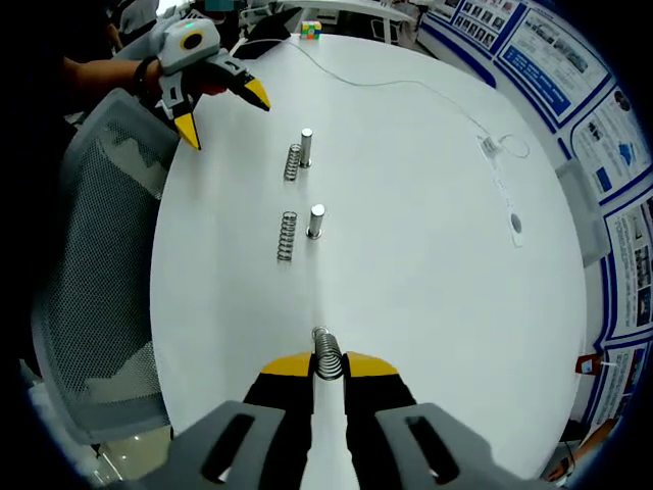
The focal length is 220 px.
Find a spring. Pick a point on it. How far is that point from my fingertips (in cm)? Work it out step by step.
Where the fingertips would meet: pixel (336, 351), depth ≈ 12.5 cm
Spring: pixel (289, 218), depth ≈ 23.3 cm
Ahead = object depth − fingertip depth = 23.3 − 12.5 = 10.8 cm
Right of the fingertips ≈ -4.9 cm
Down from the fingertips ≈ -9.9 cm
Distance = √(ahead² + right² + down²) = √(10.8² + (-4.9)² + (-9.9)²) = 15.4 cm
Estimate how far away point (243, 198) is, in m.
0.234
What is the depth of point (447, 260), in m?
0.250
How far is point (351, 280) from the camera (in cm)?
22.6
